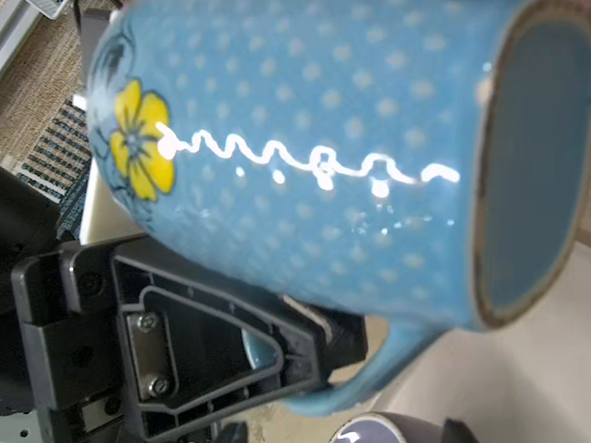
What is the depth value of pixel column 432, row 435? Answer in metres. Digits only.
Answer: 0.233
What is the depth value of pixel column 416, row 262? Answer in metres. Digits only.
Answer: 0.061
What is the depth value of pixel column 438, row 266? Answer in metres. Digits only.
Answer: 0.059
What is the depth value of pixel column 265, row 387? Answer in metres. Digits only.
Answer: 0.133
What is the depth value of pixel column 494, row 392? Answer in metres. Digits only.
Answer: 0.271
